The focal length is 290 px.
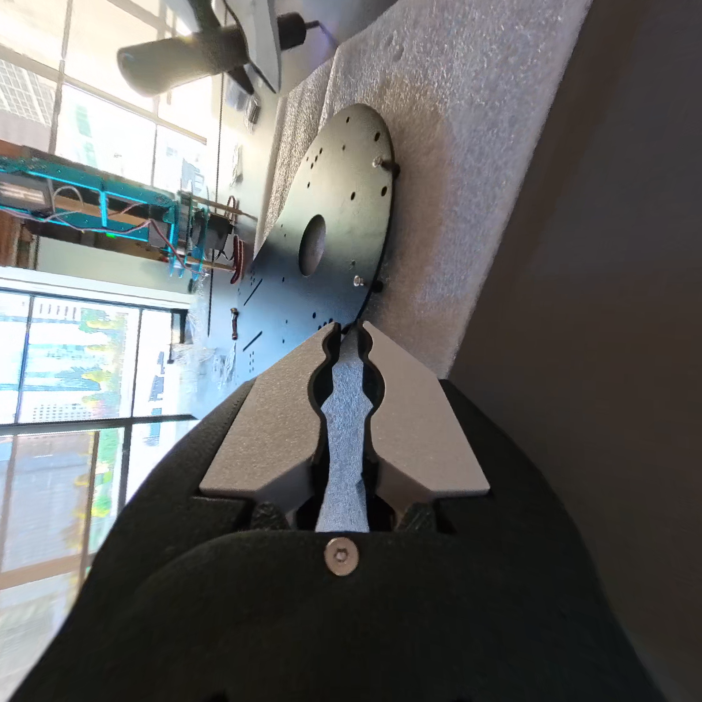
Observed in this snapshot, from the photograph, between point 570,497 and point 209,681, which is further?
point 570,497

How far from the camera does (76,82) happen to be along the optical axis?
115.74 inches

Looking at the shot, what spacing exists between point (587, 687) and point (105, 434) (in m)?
3.770

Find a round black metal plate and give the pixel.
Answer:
(342, 212)

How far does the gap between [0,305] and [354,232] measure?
3.862 metres

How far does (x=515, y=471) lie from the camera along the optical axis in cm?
6.8

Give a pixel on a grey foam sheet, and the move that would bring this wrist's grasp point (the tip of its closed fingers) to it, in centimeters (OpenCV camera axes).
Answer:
(456,152), offset (4.2, -6.4, -3.7)

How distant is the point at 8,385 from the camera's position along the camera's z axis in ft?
8.257

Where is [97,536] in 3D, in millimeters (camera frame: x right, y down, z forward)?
(-2359, 1729, 2744)

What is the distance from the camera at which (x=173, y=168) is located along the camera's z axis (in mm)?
3421

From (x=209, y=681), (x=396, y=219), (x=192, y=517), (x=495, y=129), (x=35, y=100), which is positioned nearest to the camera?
(x=209, y=681)

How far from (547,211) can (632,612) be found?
10.7 centimetres

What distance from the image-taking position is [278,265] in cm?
25.2

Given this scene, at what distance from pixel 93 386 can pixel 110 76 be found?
326.7 cm

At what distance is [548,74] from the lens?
0.090 metres

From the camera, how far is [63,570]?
2.576m

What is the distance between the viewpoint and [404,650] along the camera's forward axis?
41 mm

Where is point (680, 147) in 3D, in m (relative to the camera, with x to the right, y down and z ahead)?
(0.077, -0.047, 0.069)

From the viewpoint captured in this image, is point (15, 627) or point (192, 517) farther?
point (15, 627)
